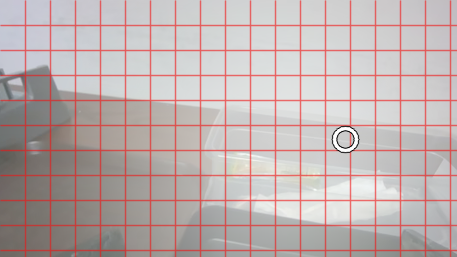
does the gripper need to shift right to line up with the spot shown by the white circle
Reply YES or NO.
YES
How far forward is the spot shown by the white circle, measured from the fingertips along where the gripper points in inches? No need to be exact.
11 inches
